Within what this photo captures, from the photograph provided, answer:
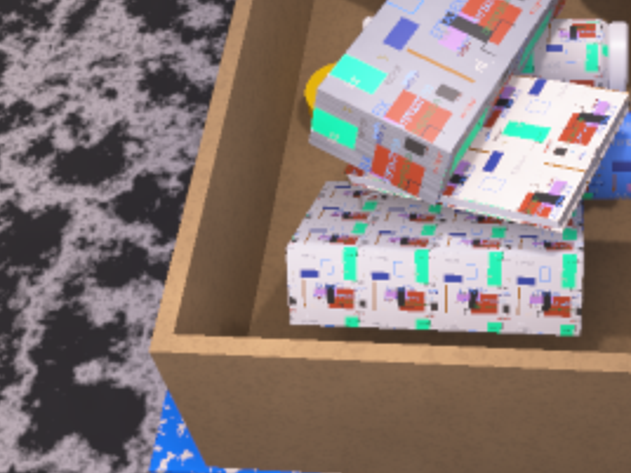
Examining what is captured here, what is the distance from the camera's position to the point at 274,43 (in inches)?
40.53

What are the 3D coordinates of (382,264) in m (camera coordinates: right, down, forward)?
(0.047, 0.020, 0.837)

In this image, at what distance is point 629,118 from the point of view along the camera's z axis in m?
0.885

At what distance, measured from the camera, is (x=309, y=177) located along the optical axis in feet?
3.468

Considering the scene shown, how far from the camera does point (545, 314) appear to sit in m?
0.827

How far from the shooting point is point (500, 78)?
2.827ft

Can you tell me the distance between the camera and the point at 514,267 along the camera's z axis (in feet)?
2.687

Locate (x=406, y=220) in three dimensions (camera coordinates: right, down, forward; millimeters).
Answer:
(67, -12, 892)

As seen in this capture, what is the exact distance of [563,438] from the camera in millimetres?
795

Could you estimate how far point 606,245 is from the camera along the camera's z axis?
97.1 centimetres

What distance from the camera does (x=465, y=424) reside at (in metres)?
0.797
